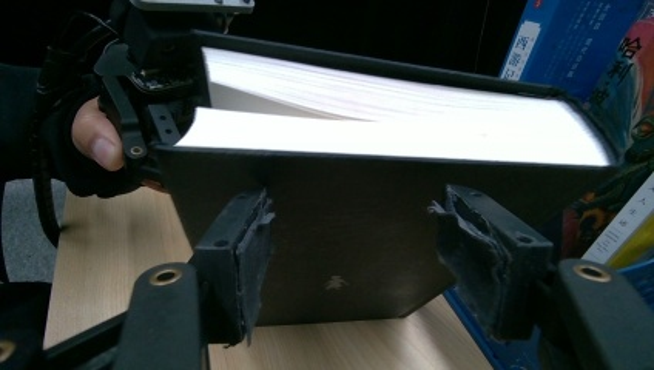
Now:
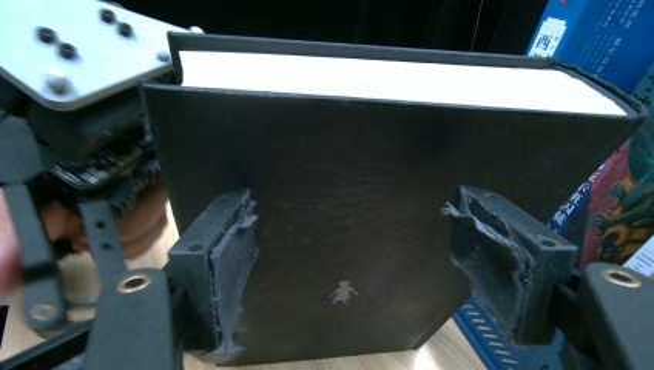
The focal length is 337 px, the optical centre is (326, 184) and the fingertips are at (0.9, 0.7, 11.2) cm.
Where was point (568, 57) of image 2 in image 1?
[544, 56]
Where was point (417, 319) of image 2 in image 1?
[404, 299]
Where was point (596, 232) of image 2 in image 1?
[573, 215]
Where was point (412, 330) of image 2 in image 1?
[400, 305]
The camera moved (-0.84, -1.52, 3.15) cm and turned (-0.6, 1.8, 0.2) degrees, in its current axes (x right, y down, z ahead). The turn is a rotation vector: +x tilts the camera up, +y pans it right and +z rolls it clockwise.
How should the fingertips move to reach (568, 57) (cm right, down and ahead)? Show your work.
Match in image 1: (544, 56)
Lens distortion: small
Without the rotation = (544, 56) rotated by (0.6, -1.8, -0.2) degrees = (530, 54)
Shift in x = 530 − 568 = -38 px
Pixels from centre = 530 − 326 = 204 px
Depth = (focal length × move right − pixels from centre × move ahead) ÷ shift = (337 × (-0.84) − 204 × 3.15) ÷ (-38) = (-283.08 − 642.6) ÷ (-38) = -925.68 ÷ (-38) = 24.4 cm
Right of the camera ≈ 17.7 cm
Down from the camera ≈ -9.3 cm
Offset = (right, down, depth) − fingertips = (17.7, -9.3, 24.4) − (0.9, 0.7, 11.2) = (16.8, -10.0, 13.2) cm
Between the fingers? no
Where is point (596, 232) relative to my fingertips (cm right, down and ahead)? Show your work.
Match in image 1: (573, 215)
Lens distortion: small
Without the rotation = (573, 215) rotated by (0.6, -1.8, -0.2) degrees = (557, 210)
Shift in x = 557 − 596 = -39 px
Pixels from centre = 557 − 326 = 231 px
Depth = (focal length × move right − pixels from centre × move ahead) ÷ shift = (337 × (-0.84) − 231 × 3.15) ÷ (-39) = (-283.08 − 727.65) ÷ (-39) = -1010.73 ÷ (-39) = 25.9 cm
Right of the camera ≈ 21.0 cm
Down from the camera ≈ 3.7 cm
Offset = (right, down, depth) − fingertips = (21.0, 3.7, 25.9) − (0.9, 0.7, 11.2) = (20.1, 3.0, 14.7) cm
Between the fingers? no
